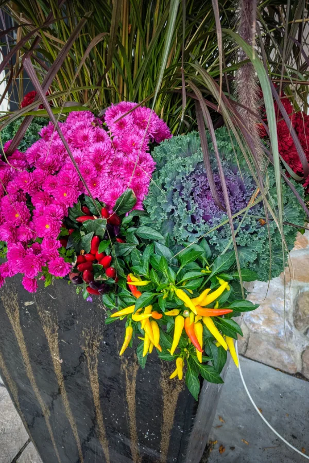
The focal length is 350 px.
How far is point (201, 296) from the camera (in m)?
0.55
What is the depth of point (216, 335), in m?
0.56
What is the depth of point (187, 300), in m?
0.54
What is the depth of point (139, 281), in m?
0.59
